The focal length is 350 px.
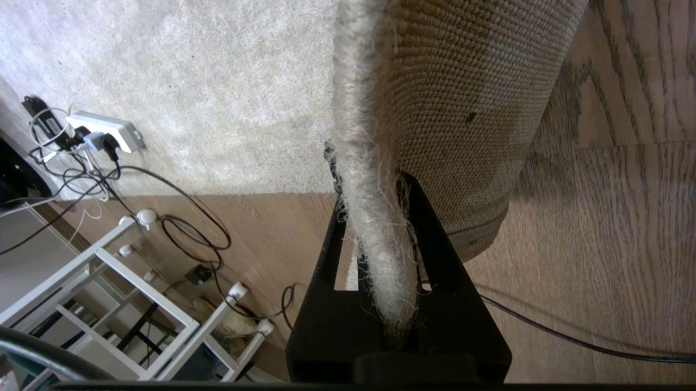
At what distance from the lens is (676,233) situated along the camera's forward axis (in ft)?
1.052

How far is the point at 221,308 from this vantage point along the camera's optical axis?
94.3 cm

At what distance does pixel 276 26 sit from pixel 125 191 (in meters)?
0.825

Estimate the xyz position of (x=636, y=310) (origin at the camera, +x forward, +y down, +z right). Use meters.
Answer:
(0.399, 0.123, 0.329)

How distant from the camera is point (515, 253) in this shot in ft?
1.373

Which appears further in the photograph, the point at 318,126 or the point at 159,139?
the point at 159,139

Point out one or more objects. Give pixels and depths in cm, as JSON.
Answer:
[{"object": "floor", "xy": [625, 244], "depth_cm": 35.0}, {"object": "white power strip", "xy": [106, 130], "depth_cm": 69.1}]

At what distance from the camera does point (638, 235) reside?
339 millimetres

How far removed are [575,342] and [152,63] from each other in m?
0.699

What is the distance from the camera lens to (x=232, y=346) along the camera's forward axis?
121.6cm

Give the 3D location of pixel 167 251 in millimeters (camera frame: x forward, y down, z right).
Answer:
(1170, 163, -602)

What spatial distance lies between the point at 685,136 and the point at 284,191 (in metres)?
0.467

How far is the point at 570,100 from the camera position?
0.285m

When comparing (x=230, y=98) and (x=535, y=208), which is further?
(x=230, y=98)

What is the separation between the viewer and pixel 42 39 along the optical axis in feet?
2.109

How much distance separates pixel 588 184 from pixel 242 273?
815mm

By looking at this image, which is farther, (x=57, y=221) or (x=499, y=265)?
(x=57, y=221)

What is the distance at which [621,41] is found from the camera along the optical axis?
0.245 metres
